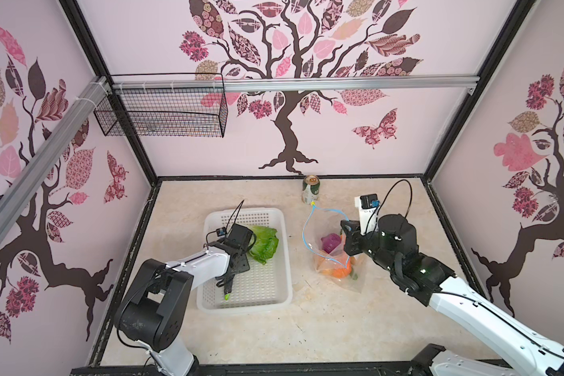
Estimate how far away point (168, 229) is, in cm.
108.9
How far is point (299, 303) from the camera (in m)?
0.901
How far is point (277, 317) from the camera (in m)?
0.874
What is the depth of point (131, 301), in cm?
49.1
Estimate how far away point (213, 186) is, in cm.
122.3
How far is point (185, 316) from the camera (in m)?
0.516
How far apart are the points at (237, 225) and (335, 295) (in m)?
0.390
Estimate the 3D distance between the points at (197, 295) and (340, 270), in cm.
42.4
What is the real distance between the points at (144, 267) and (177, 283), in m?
0.070
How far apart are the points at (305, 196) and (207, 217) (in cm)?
37.1
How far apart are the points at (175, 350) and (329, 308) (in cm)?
48.1
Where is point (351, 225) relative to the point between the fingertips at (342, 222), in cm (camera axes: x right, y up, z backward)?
0.9, -0.3, 6.4
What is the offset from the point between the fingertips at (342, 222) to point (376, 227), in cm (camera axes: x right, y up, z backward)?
6.2, -0.8, 8.6
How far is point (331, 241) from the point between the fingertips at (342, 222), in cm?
16.3
